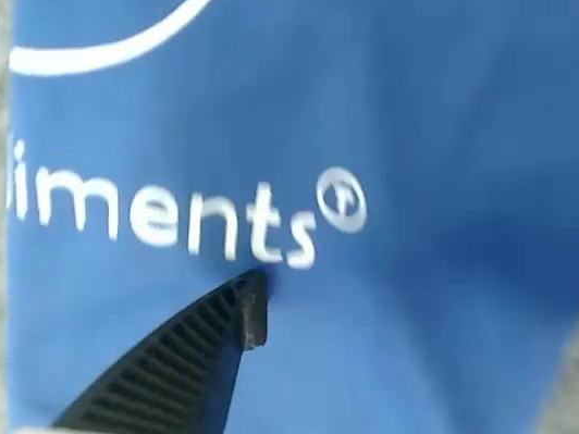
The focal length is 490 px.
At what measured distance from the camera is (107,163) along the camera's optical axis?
14.0cm

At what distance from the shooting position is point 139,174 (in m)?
0.14

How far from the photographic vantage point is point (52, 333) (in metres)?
0.16

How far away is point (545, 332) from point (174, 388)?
10.3 centimetres

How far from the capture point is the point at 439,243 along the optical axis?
0.13 metres

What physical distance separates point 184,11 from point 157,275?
2.98 inches

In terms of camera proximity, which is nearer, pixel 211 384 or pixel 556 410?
pixel 211 384

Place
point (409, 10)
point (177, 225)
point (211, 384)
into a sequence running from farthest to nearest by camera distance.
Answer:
point (177, 225), point (409, 10), point (211, 384)

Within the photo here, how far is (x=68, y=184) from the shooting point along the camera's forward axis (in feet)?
0.47

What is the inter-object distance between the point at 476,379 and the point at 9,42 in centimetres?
16.2

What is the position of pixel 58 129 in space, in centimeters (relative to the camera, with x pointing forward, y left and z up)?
(14.0, 6.5, 2.4)

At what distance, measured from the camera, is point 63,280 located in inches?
6.13

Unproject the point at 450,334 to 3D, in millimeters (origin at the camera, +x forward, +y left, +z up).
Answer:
(142, -46, -34)

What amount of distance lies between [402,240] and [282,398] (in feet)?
0.22

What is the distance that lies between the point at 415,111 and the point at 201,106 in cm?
5.6

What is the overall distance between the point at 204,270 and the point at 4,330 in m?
0.07

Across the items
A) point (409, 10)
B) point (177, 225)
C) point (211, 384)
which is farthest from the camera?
point (177, 225)

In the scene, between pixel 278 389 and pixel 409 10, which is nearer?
pixel 409 10

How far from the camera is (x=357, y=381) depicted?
5.97 inches

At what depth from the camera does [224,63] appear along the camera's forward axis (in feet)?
0.41

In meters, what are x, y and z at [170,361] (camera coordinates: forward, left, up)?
(0.098, 0.023, -0.028)

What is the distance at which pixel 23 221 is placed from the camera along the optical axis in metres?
0.15

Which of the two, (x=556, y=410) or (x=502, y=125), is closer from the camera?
(x=502, y=125)
